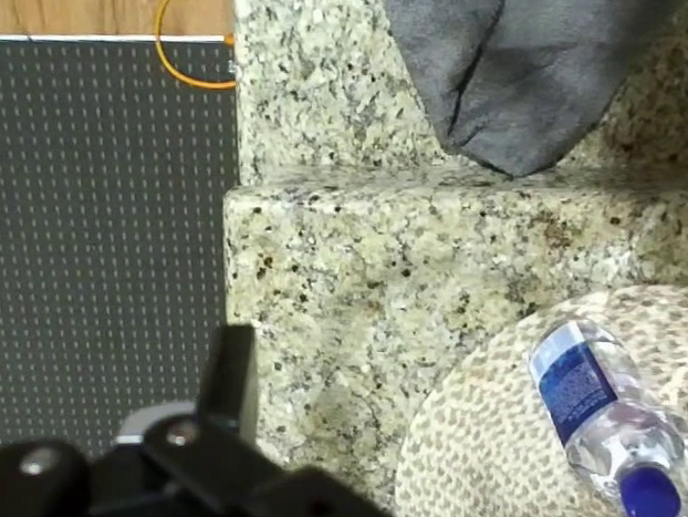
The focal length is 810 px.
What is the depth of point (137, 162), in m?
1.568
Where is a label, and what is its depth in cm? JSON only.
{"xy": [573, 388], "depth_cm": 54.0}
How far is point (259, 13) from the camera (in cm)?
63.7
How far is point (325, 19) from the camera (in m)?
0.638
